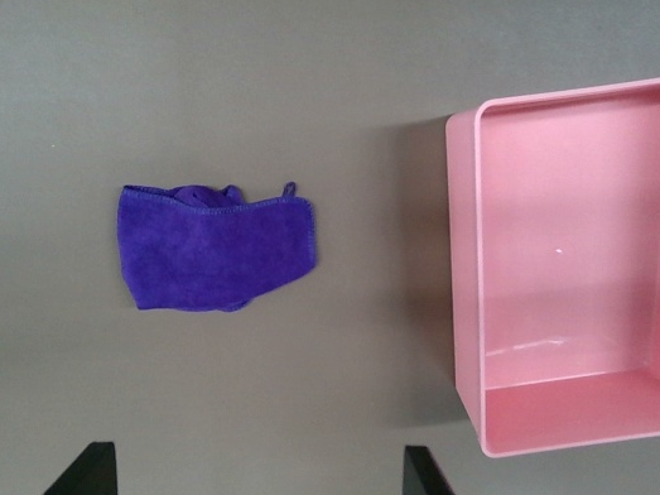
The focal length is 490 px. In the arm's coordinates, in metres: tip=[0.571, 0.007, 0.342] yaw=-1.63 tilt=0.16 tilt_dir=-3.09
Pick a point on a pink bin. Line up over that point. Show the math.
Pink bin: pixel (573, 183)
Spot straight below the gripper: (276, 248)
Offset right in the image ~ 0.294 m
Offset up in the image ~ 0.059 m
Image right, in the arm's axes = (cos(yaw), sin(yaw)) = (cos(-1.63), sin(-1.63)) = (-0.059, -0.998)
Image up, in the arm's axes = (-sin(yaw), cos(yaw)) = (0.998, -0.059)
Move = offset right * image right + offset up * image up = 0.294 * (-0.059, -0.998) + 0.059 * (0.998, -0.059) = (0.042, -0.297) m
New position = tip + move = (0.571, 0.007) + (0.042, -0.297) = (0.613, -0.290) m
Distance to move = sqrt(0.042**2 + (-0.297)**2) = 0.300 m
Lined up before moving (within 0.02 m)? 0.300 >= 0.02, so no
